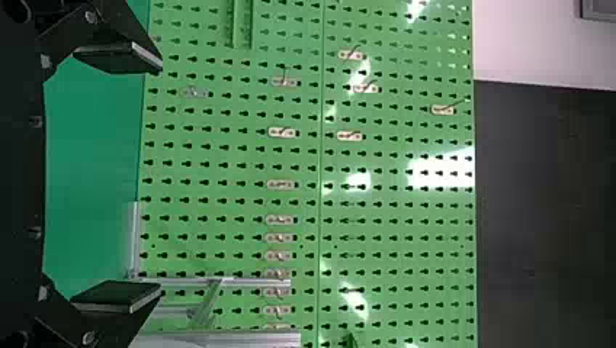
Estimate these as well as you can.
Between the point at x=571, y=93 and the point at x=384, y=135, the greater distance from the camera belongs to the point at x=571, y=93.
Looking through the camera, the point at x=526, y=54 is about 47.1 inches away.
The camera sees the point at x=159, y=158 at a depth of 33.4 inches.
The camera's distance to the point at x=281, y=42 comes out to 36.5 inches.
distance from the point at x=587, y=116 to the point at x=384, y=135 is roughly 32.7 inches
